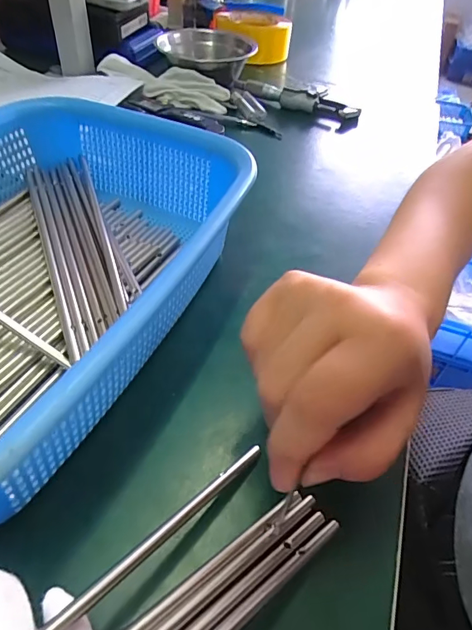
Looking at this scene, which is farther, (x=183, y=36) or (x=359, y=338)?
(x=183, y=36)

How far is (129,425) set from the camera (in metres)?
0.237

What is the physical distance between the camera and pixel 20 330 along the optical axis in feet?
0.783

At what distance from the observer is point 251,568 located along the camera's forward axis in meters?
0.180

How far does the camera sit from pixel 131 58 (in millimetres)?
541

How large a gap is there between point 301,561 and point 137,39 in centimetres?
59.9

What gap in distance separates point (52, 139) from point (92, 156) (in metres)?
0.032

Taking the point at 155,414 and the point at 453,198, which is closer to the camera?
the point at 155,414

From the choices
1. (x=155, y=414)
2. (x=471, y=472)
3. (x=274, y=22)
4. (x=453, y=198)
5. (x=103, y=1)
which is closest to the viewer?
(x=155, y=414)

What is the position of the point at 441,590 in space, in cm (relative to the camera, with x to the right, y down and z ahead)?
(13.0, 17.2, 28.7)

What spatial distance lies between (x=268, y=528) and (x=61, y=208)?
0.253 m

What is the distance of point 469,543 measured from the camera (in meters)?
0.287

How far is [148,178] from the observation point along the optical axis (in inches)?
13.73

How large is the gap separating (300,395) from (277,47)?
62.1 centimetres

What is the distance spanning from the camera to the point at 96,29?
1.676 feet

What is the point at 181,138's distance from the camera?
1.036ft

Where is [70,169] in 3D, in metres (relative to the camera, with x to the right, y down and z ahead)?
(-0.133, -0.117, 0.346)

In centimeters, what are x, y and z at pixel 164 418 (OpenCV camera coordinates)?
(-4.0, 5.7, 24.7)

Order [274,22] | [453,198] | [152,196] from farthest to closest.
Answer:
[274,22]
[152,196]
[453,198]

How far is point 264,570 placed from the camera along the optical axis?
181 mm

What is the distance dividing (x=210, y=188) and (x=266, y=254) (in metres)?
0.066

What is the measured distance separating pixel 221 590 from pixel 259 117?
46.3cm

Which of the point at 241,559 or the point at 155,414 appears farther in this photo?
the point at 155,414
